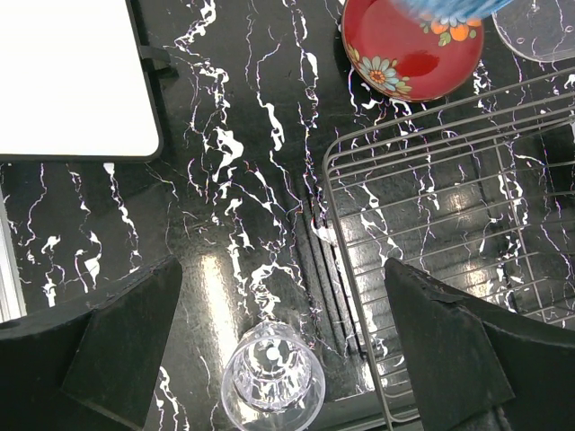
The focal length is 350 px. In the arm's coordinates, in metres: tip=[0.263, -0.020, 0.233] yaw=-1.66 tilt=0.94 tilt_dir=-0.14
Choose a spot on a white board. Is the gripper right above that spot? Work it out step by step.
White board: at (72, 81)
Where the gripper would land: (271, 251)
Gap right in the image ~ -0.168 m
Gap up in the image ~ 0.139 m
Image right, in the arm's axes = (cos(yaw), sin(yaw)) = (cos(-1.66), sin(-1.66)) = (-0.089, -0.996)
Image up, in the arm's axes = (-sin(yaw), cos(yaw)) = (0.996, -0.089)
Move = gap right * image right + gap up * image up = -0.168 * (-0.089, -0.996) + 0.139 * (0.996, -0.089) = (0.153, 0.155) m
Target = tip + move = (0.263, -0.020) + (0.153, 0.155) = (0.416, 0.135) m
Length of the move = sqrt(0.153**2 + 0.155**2) = 0.218 m
Lined up (within 0.02 m)? 0.218 >= 0.02, so no
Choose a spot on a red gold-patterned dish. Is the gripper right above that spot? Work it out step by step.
Red gold-patterned dish: at (410, 49)
Where the gripper would land: (271, 251)
Gap right in the image ~ 0.150 m
Gap up in the image ~ 0.225 m
Image right, in the arm's axes = (cos(yaw), sin(yaw)) = (cos(-1.66), sin(-1.66)) = (-0.089, -0.996)
Image up, in the arm's axes = (-sin(yaw), cos(yaw)) = (0.996, -0.089)
Move = gap right * image right + gap up * image up = 0.150 * (-0.089, -0.996) + 0.225 * (0.996, -0.089) = (0.211, -0.169) m
Target = tip + move = (0.263, -0.020) + (0.211, -0.169) = (0.474, -0.189) m
Length of the move = sqrt(0.211**2 + (-0.169)**2) = 0.270 m
Lined up (within 0.02 m)? 0.270 >= 0.02, so no
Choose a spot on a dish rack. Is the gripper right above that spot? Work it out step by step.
Dish rack: at (422, 180)
Where the gripper would land: (271, 251)
Gap right in the image ~ 0.165 m
Gap up in the image ~ 0.081 m
Image right, in the arm's axes = (cos(yaw), sin(yaw)) = (cos(-1.66), sin(-1.66)) = (-0.089, -0.996)
Image up, in the arm's axes = (-sin(yaw), cos(yaw)) = (0.996, -0.089)
Move = gap right * image right + gap up * image up = 0.165 * (-0.089, -0.996) + 0.081 * (0.996, -0.089) = (0.066, -0.172) m
Target = tip + move = (0.263, -0.020) + (0.066, -0.172) = (0.329, -0.192) m
Length of the move = sqrt(0.066**2 + (-0.172)**2) = 0.184 m
Lined up (within 0.02 m)? 0.184 >= 0.02, so no
